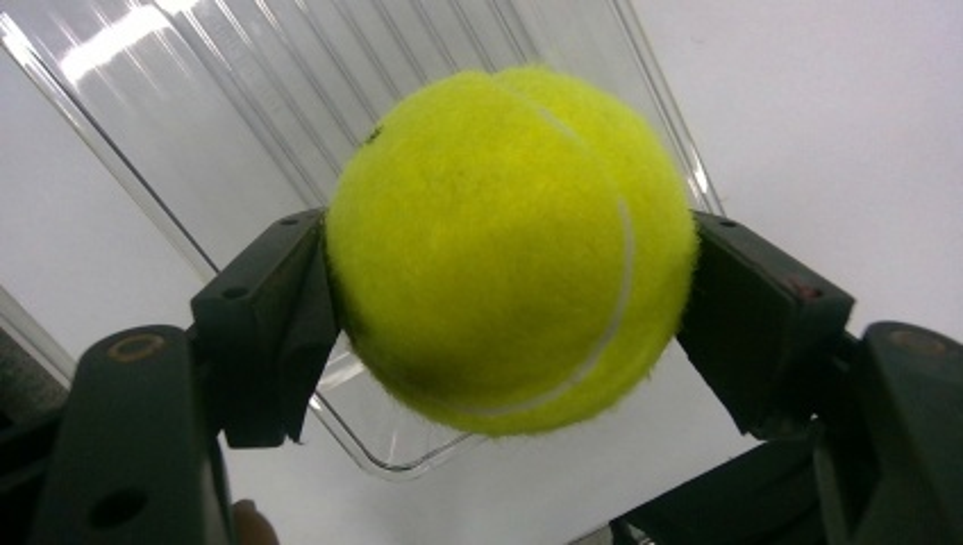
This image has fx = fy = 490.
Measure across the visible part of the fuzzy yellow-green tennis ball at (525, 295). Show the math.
Real size ≈ 5.4 cm
Endpoints: (460, 73), (563, 424)
Apparent size = √((563 − 460)² + (424 − 73)²) = 366 px
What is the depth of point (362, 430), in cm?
19.8
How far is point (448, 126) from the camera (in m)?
0.067
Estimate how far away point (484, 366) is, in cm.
6.5
